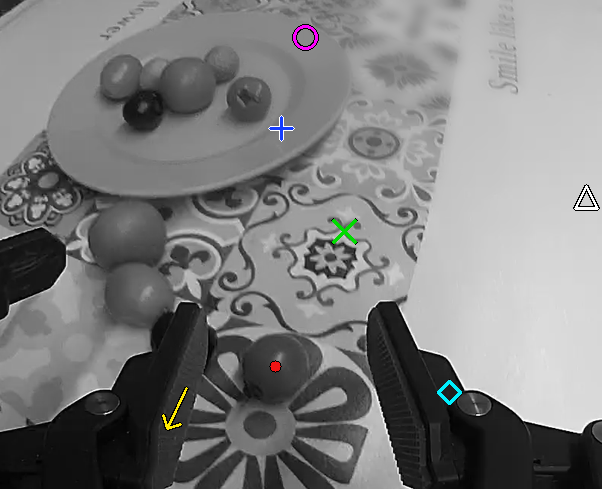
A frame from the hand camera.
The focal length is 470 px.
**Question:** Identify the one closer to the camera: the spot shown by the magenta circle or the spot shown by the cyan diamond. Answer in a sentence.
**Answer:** The spot shown by the cyan diamond is closer to the camera.

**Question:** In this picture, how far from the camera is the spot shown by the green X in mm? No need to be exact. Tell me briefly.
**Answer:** About 246 millimeters from the camera.

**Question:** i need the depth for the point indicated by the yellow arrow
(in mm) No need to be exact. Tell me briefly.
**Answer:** Approximately 83 millimeters.

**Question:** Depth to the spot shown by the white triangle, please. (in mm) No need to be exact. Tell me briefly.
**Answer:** Close to 249 millimeters.

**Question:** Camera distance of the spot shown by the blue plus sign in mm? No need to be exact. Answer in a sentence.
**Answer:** That's 279 millimeters.

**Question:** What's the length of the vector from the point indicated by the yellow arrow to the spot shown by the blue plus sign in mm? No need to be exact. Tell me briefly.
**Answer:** approx 223 millimeters

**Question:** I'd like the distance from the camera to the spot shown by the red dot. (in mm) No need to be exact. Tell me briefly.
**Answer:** Looks like 180 millimeters.

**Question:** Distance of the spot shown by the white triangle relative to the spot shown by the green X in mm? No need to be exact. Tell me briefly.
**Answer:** About 153 millimeters.

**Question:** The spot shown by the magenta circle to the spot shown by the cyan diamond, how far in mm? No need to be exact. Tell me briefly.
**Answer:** approx 316 millimeters

